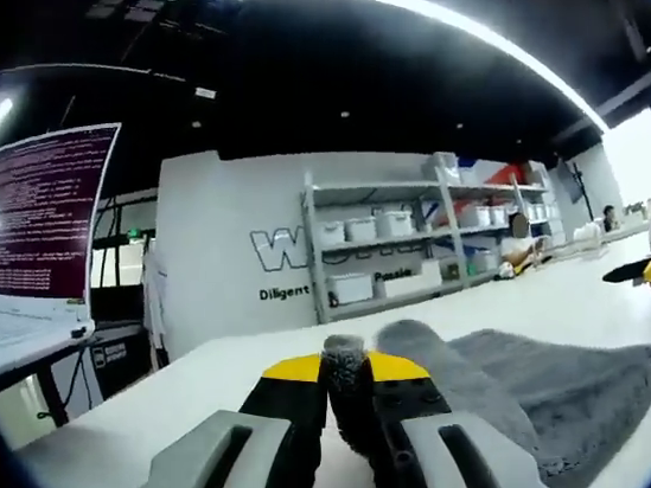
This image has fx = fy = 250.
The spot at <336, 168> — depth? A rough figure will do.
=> I'd estimate 309 cm.
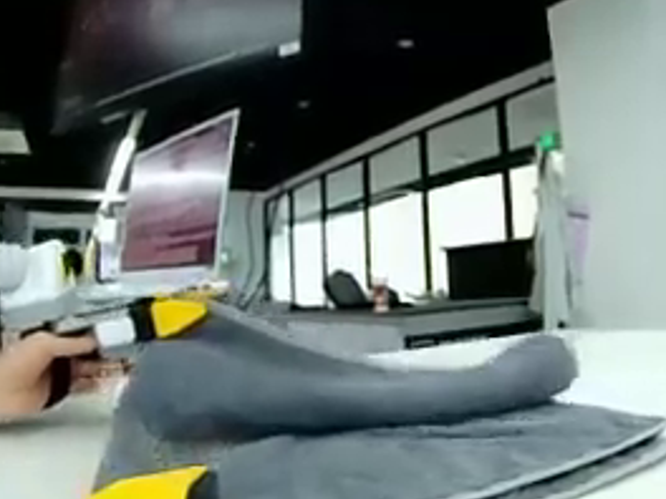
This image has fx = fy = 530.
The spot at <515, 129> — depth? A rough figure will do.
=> I'd estimate 404 cm.
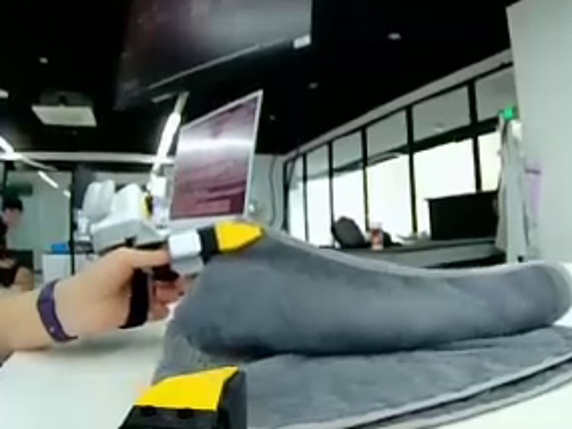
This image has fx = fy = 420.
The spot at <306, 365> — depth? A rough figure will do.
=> I'd estimate 33 cm.
